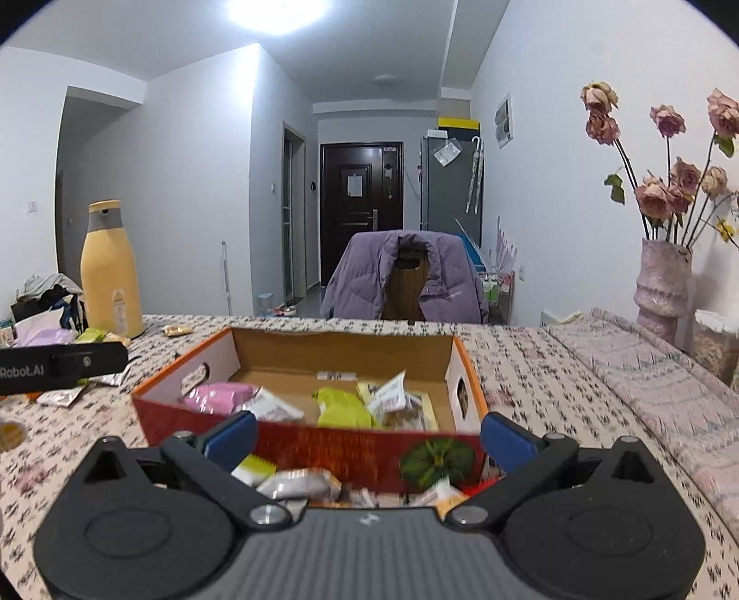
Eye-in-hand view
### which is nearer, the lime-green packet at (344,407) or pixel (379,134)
the lime-green packet at (344,407)

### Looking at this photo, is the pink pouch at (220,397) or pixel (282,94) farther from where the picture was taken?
pixel (282,94)

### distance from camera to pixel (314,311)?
approximately 3.57 meters

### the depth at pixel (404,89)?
approximately 3.46 meters

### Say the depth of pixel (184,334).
approximately 0.66 meters

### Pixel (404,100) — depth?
approximately 3.81 meters

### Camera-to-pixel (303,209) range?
approximately 4.04 meters

